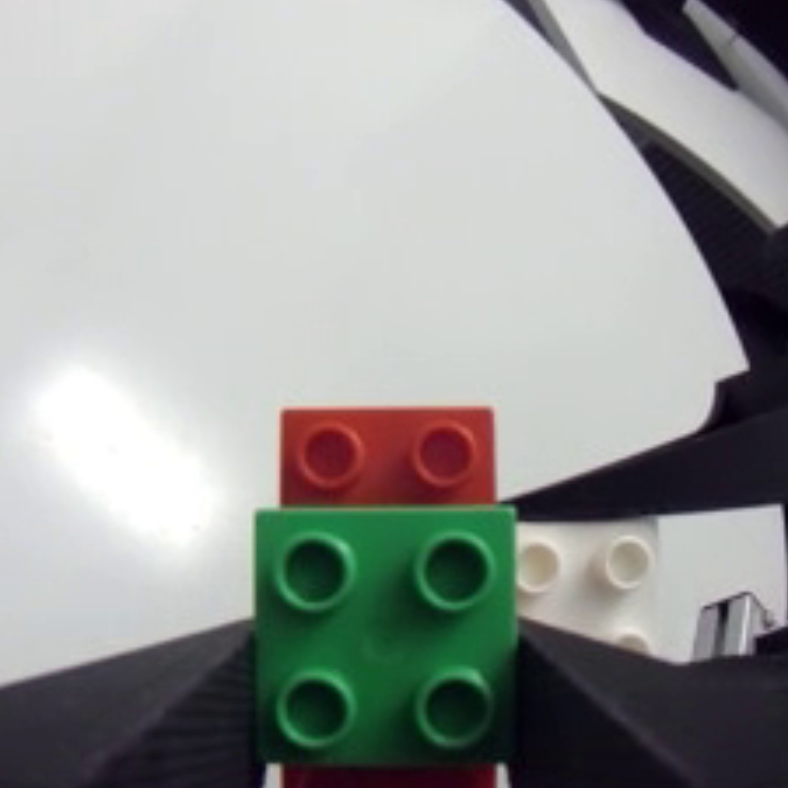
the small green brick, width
approximately 0.03 metres
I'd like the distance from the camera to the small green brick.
approximately 0.10 metres
